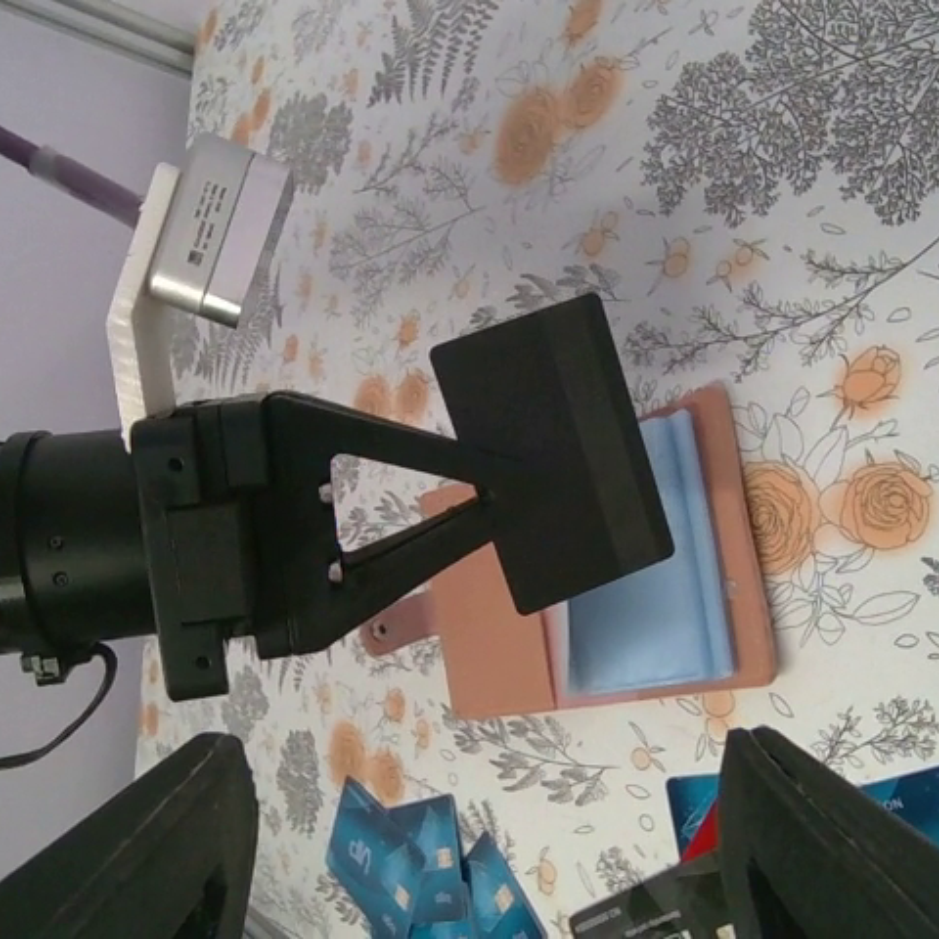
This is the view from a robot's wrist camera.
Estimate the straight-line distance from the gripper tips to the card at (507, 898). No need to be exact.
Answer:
Distance is 0.30 metres.
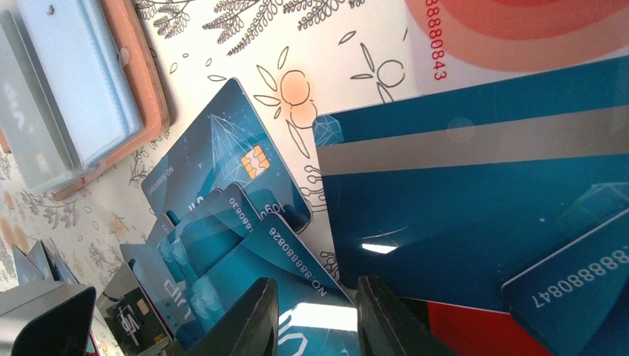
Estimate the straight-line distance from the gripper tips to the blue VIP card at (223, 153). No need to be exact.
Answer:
Distance is 0.06 metres.
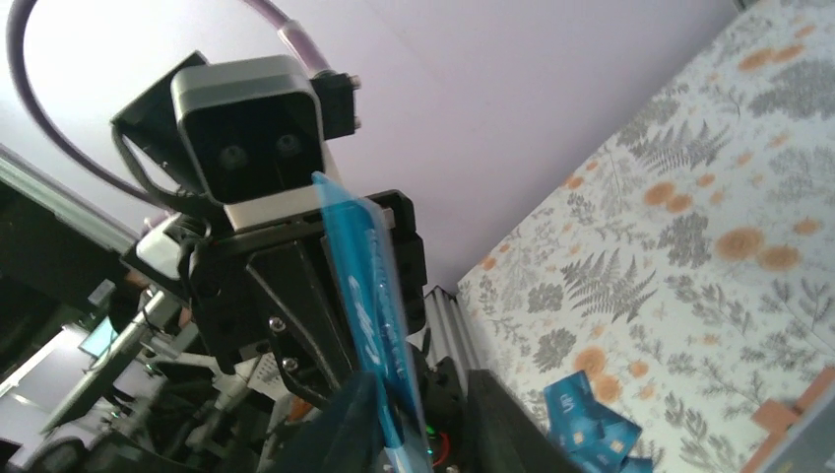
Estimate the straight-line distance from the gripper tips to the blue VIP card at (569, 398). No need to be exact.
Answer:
Distance is 0.42 metres.
